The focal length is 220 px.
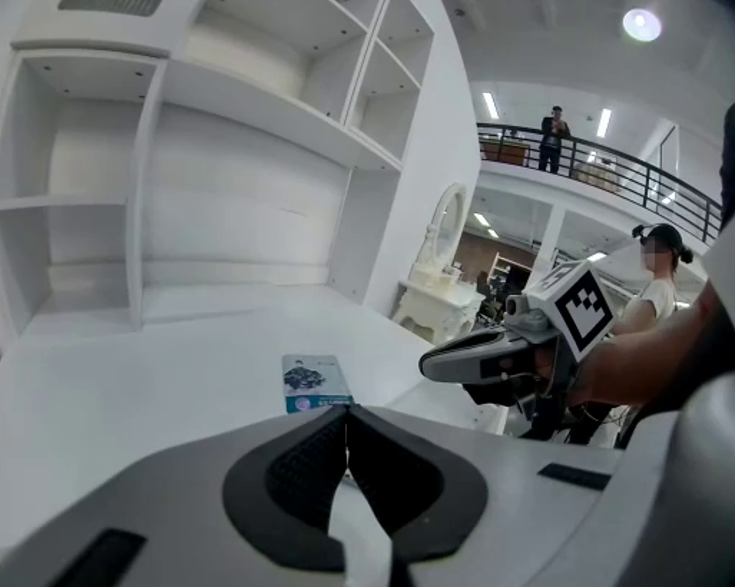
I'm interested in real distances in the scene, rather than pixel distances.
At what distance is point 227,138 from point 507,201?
4.914m

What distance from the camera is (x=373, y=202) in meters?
0.778

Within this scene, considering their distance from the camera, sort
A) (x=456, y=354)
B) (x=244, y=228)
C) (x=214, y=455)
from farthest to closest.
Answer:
(x=244, y=228) > (x=456, y=354) > (x=214, y=455)

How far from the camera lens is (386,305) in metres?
1.514

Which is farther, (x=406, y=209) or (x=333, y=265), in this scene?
(x=406, y=209)

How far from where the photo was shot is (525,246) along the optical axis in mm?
4560

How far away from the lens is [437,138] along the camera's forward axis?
46.90 inches

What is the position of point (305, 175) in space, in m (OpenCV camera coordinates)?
(-0.210, -0.421, 0.693)

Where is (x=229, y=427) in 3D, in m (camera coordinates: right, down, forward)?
(-0.176, 0.176, 0.221)

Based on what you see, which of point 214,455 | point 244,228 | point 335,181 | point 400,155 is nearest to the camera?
point 214,455

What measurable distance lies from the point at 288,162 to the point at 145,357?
2.210ft

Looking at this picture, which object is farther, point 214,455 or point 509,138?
point 509,138

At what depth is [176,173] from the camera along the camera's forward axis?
0.403 m

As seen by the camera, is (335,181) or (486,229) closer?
(335,181)

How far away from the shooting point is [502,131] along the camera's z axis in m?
3.313

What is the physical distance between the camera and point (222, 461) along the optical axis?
0.155 feet

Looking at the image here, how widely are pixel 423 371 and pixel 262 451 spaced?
188 millimetres

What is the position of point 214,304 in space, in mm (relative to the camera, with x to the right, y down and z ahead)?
(-391, 26, 476)

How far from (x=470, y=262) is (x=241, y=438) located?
5976mm

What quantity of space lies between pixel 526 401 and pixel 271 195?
78.1 cm

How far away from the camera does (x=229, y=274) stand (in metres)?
0.610

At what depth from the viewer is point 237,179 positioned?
20.94 inches

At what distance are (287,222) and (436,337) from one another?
1.158m
